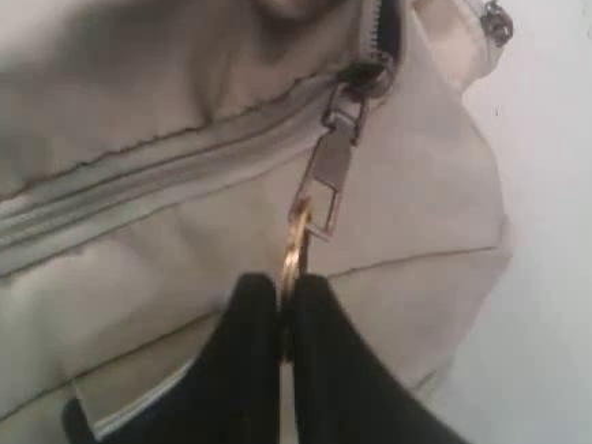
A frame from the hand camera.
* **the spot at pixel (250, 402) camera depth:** 3 inches.
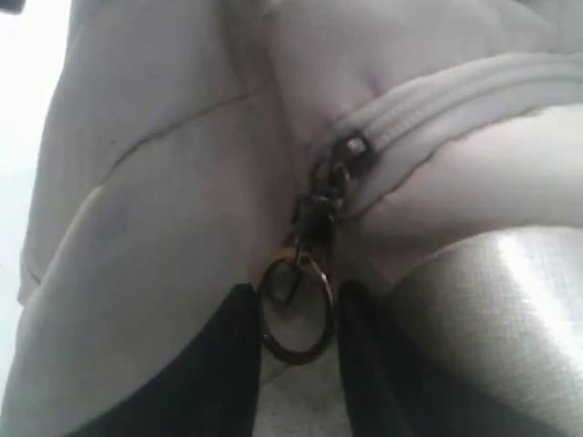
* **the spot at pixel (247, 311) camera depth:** 4 inches.
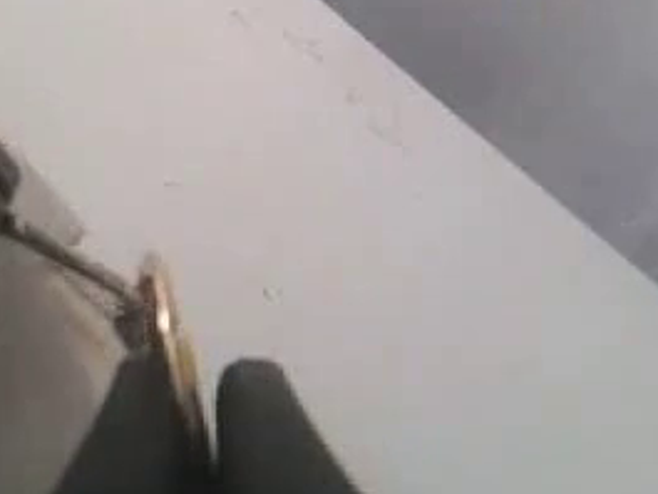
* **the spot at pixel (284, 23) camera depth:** 20 inches.
